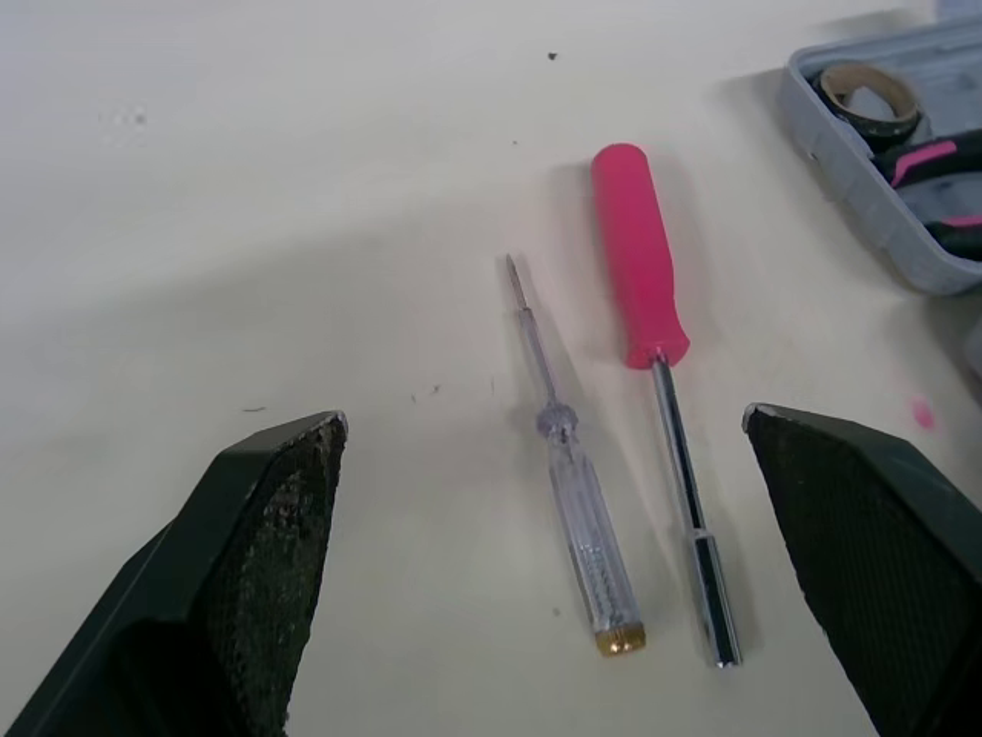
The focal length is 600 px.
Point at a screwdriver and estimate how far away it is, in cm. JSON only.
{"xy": [605, 587], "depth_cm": 16.1}
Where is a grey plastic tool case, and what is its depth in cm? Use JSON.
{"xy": [936, 57], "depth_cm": 24.7}
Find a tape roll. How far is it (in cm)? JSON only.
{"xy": [840, 80], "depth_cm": 23.5}
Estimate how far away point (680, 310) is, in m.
0.199
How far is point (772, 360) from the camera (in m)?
0.192
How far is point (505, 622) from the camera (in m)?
0.155
